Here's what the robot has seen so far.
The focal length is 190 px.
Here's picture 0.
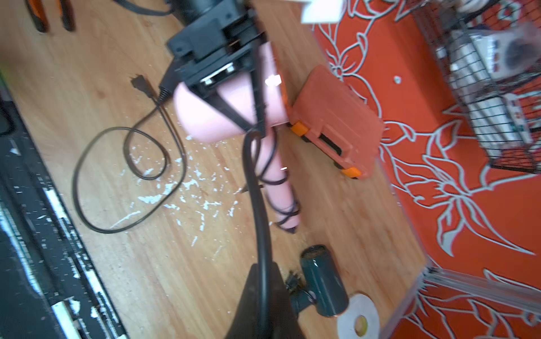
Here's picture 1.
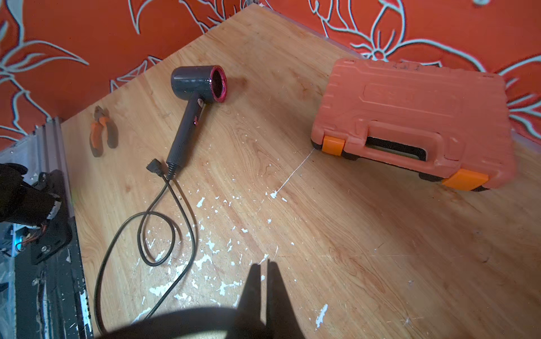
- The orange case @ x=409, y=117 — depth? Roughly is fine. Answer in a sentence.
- Seen from the camera, the orange case @ x=409, y=117 lies at a depth of 302 mm.
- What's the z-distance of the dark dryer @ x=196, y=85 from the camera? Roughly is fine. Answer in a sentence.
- The z-distance from the camera to the dark dryer @ x=196, y=85 is 424 mm.
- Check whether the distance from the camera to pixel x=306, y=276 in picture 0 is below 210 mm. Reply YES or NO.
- NO
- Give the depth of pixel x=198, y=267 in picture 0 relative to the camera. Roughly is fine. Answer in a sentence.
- The distance from the camera to pixel x=198, y=267 in picture 0 is 369 mm.
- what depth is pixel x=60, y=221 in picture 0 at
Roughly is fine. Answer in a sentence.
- The range from the camera to pixel x=60, y=221 in picture 0 is 312 mm.
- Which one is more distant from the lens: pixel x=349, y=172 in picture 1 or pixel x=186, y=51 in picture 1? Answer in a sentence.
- Of pixel x=349, y=172 in picture 1 and pixel x=186, y=51 in picture 1, the camera is farther from pixel x=186, y=51 in picture 1.
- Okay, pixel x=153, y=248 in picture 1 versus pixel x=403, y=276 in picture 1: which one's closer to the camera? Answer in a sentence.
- Comparing how far pixel x=153, y=248 in picture 1 and pixel x=403, y=276 in picture 1 are from the camera, the nearer is pixel x=403, y=276 in picture 1.
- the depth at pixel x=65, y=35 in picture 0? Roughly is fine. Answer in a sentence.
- From the lens, pixel x=65, y=35 in picture 0 is about 362 mm away.
